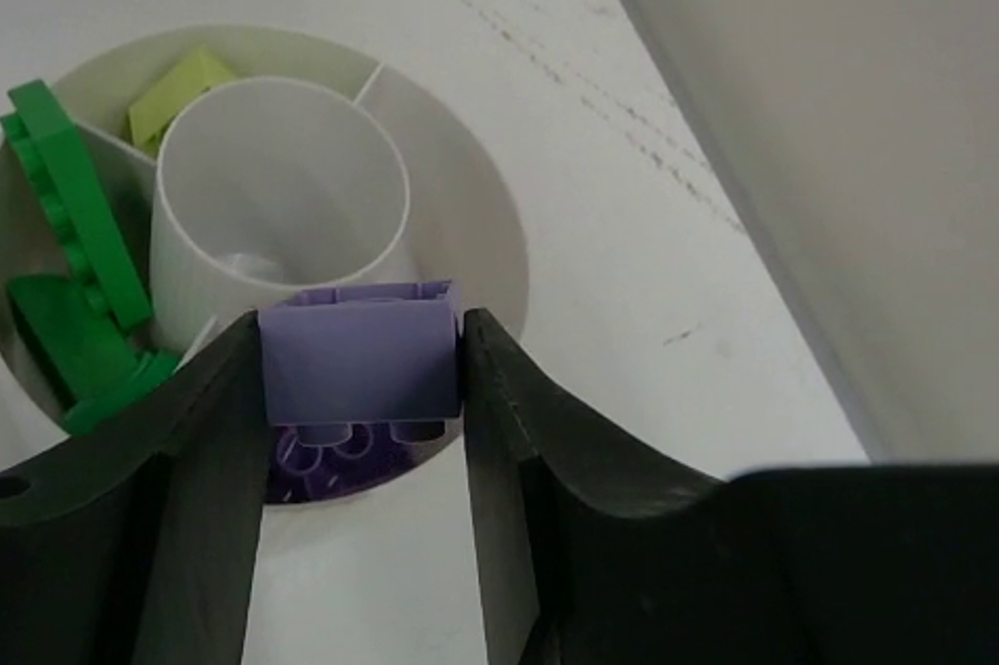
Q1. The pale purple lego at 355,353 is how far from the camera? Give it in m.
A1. Approximately 0.132 meters

